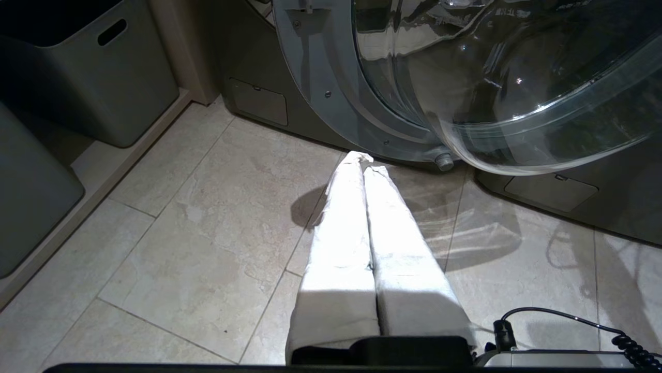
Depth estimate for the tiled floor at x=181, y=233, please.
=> 777 mm
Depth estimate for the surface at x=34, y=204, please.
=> 652 mm
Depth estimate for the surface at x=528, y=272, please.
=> 765 mm
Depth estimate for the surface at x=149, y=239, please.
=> 765 mm
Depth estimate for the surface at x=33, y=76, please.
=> 677 mm
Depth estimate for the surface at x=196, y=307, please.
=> 691 mm
